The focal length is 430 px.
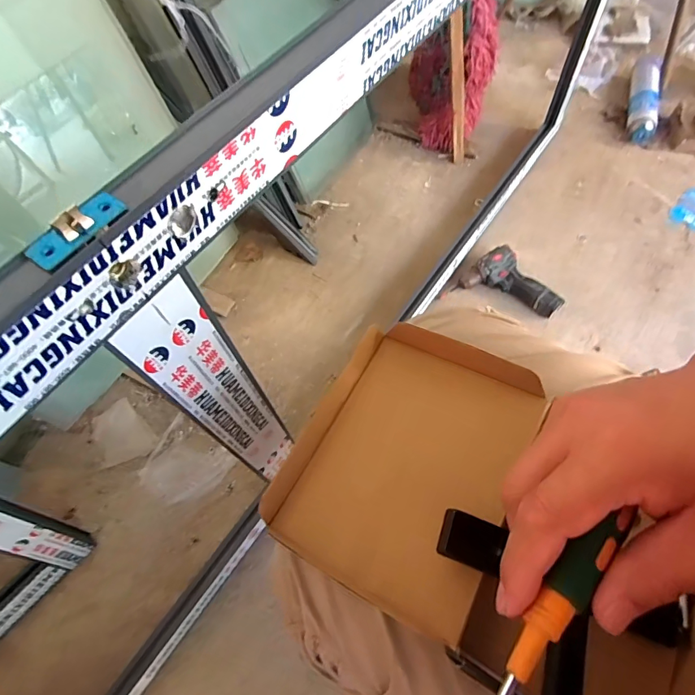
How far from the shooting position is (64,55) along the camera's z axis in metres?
0.70

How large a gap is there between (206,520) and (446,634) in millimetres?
678

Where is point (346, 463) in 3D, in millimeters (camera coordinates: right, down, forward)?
(-1, 88, 329)

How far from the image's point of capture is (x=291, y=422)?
35.48 inches

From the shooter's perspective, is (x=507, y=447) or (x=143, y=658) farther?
(x=143, y=658)

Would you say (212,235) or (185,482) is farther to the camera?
(185,482)

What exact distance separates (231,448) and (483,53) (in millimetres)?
1123

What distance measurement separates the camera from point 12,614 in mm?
745

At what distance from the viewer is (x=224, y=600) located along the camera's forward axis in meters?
0.76

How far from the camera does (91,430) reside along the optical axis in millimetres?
926

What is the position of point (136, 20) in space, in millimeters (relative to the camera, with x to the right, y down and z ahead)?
(-398, -618, 820)

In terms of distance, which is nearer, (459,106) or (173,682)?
(173,682)

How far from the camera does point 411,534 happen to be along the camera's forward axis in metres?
0.30

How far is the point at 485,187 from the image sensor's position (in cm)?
119.6

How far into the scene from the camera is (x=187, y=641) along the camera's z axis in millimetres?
746

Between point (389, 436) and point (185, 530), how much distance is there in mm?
669

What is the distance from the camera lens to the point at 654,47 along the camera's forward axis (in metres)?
1.45

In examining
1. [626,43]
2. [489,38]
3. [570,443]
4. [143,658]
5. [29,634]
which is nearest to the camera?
[570,443]

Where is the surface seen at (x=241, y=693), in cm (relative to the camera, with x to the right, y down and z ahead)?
(-17.3, 56.6, 71.1)

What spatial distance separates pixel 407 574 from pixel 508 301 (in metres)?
0.82

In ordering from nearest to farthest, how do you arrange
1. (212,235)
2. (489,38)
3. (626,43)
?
1. (212,235)
2. (489,38)
3. (626,43)

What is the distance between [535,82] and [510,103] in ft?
0.48

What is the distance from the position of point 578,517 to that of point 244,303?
36.89 inches
